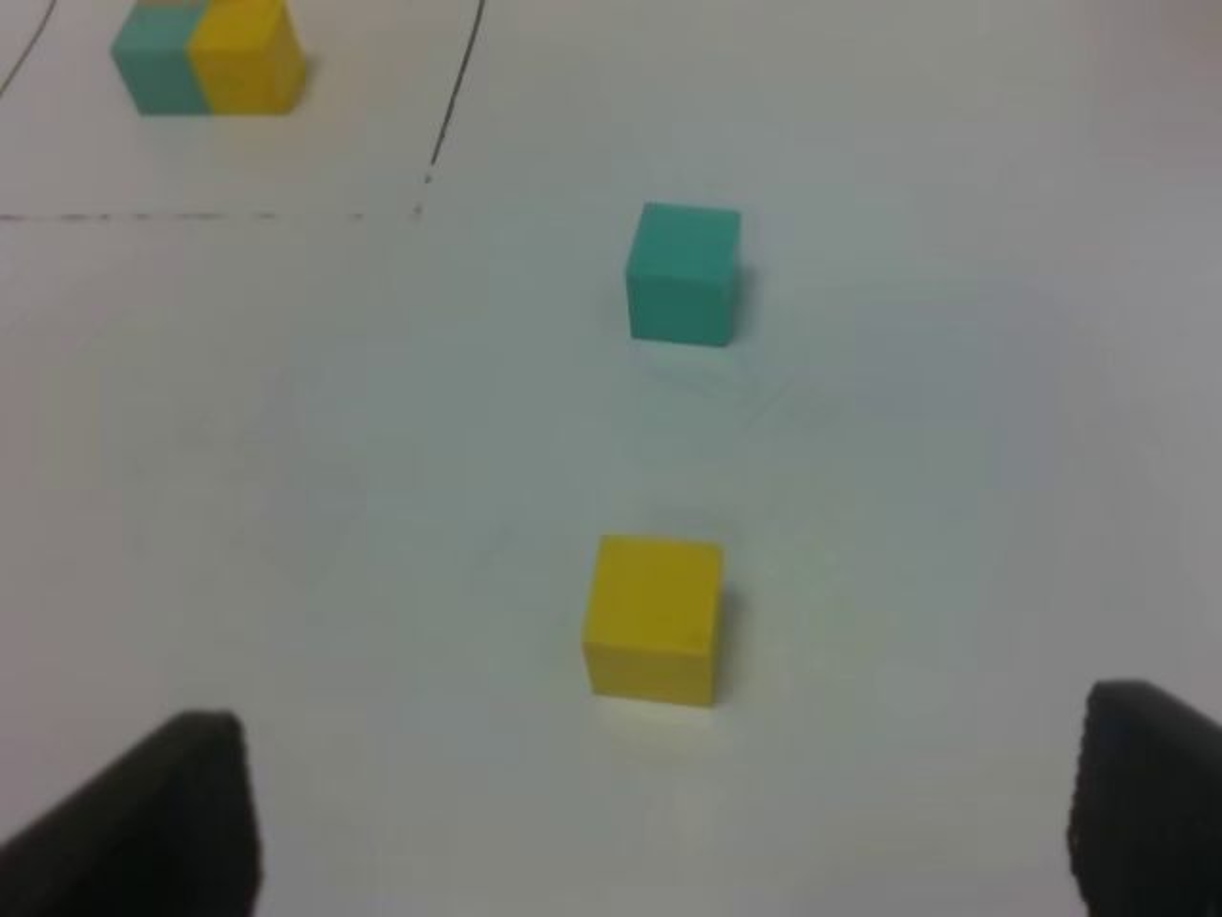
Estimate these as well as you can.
- To bring the template to the teal cube seen at x=686, y=274, is the motion to the right or to the left in the image?
= right
- For the yellow cube seen at x=653, y=616 to end up at the template, does it shift right or left?
= left
- Is the measured width of the yellow cube seen at x=653, y=616 above 20 mm? True or false?
= True
- Compared with 90 mm, is the teal cube seen at x=686, y=274 wider? True or false?
= False
- hey, quick one: if someone slid the yellow cube seen at x=653, y=616 over to the template, would it be getting closer to the camera or farther from it?
= farther
- In the frame, which way do you look from the template to find the yellow cube seen at x=653, y=616: down or up?
= down
